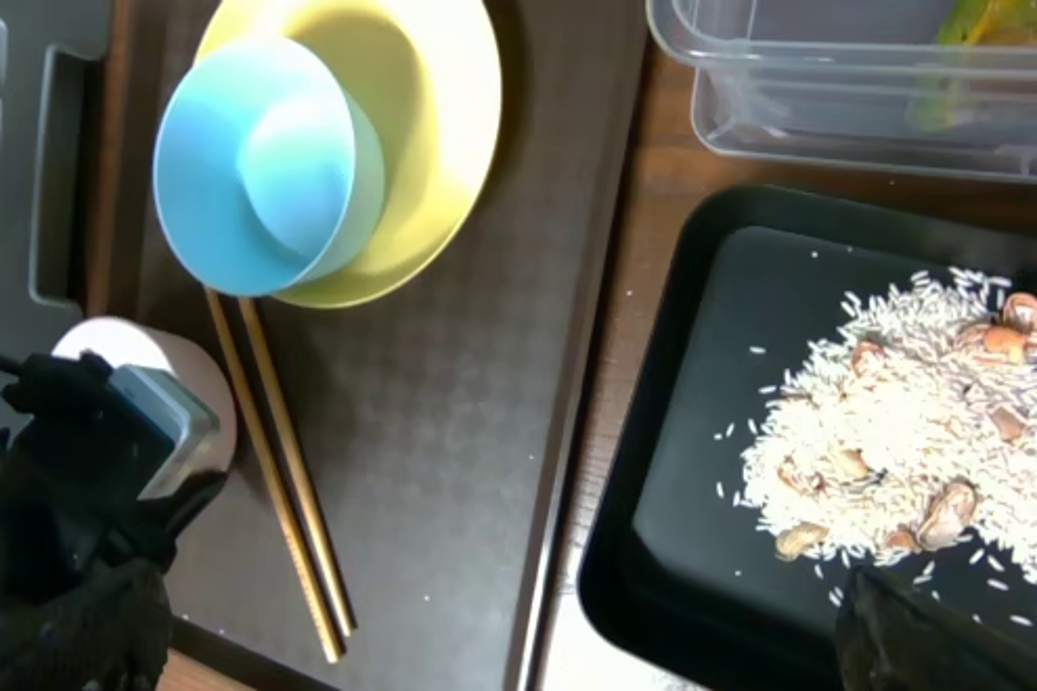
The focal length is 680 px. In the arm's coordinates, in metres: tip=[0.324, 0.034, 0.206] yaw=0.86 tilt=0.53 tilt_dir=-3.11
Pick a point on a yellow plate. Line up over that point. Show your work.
Yellow plate: pixel (409, 53)
Where the gripper would land: (681, 436)
Error right in the picture ≈ -0.130 m
Error up in the picture ≈ 0.180 m
Picture right, in the arm's axes = (cos(yaw), sin(yaw)) = (cos(0.86), sin(0.86)) = (0.652, 0.758)
Picture up, in the arm's axes = (-sin(yaw), cos(yaw)) = (-0.758, 0.652)
Move = error right × picture right + error up × picture up = -0.130 × (0.652, 0.758) + 0.180 × (-0.758, 0.652) = (-0.221, 0.019) m
Goal = tip + move = (0.324, 0.034) + (-0.221, 0.019) = (0.103, 0.053) m
Length of the move = √((-0.221)² + 0.019²) = 0.222 m
Lined up to begin with (within 0.02 m)? 0.222 ≥ 0.02, so no
